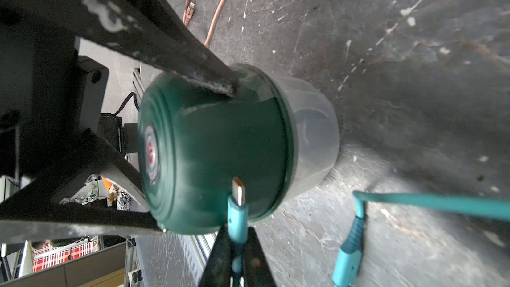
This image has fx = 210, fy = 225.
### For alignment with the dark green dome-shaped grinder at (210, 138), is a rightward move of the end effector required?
no

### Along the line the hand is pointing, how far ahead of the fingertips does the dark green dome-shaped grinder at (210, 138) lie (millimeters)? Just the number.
8

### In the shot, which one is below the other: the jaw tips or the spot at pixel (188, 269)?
the spot at pixel (188, 269)

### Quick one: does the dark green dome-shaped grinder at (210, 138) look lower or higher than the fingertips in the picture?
higher

